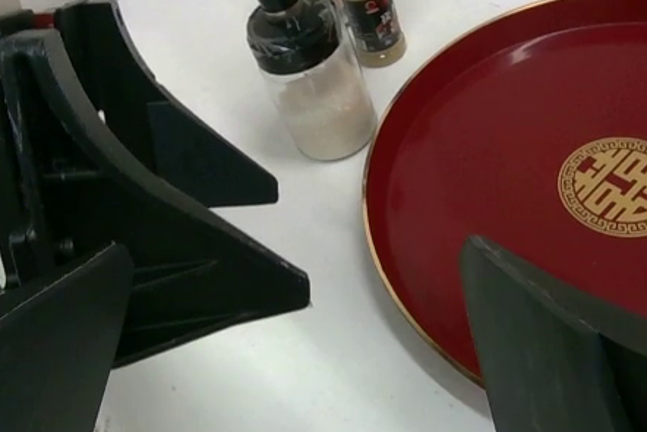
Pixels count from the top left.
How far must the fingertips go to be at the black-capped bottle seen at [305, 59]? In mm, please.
The gap between the jaw tips and the black-capped bottle seen at [305, 59] is about 217 mm.

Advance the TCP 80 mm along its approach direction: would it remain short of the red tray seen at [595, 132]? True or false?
true

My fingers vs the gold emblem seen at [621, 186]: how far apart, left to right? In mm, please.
The horizontal offset in the image from the tool tip to the gold emblem seen at [621, 186] is 186 mm to the right.

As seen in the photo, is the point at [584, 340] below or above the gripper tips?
In the photo, the point at [584, 340] is below the gripper tips.

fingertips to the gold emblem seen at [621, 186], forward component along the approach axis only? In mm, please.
Counting only the direction the gripper points, the gold emblem seen at [621, 186] is ahead of the jaw tips by 128 mm.

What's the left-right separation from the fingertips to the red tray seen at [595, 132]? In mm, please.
In the left-right direction, the red tray seen at [595, 132] is displaced from the claw by 184 mm to the right.

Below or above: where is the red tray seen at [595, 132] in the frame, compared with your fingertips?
In the frame, the red tray seen at [595, 132] is above the fingertips.

